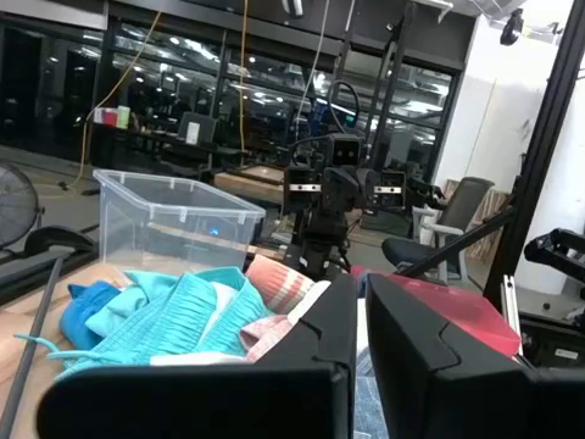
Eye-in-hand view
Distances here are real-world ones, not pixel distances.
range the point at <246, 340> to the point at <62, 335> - 21.8 cm
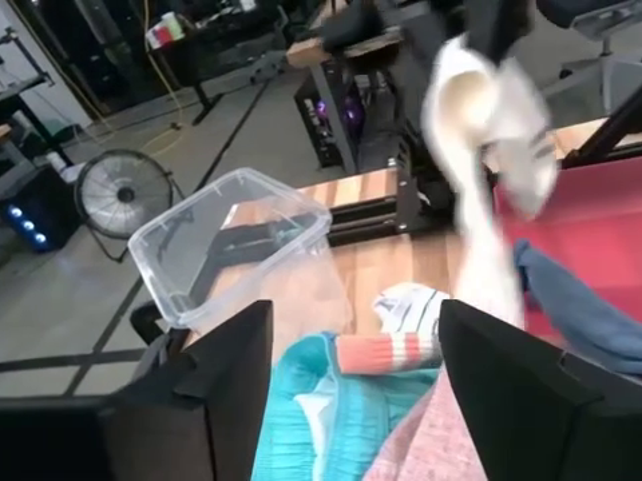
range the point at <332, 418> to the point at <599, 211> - 39.2 cm
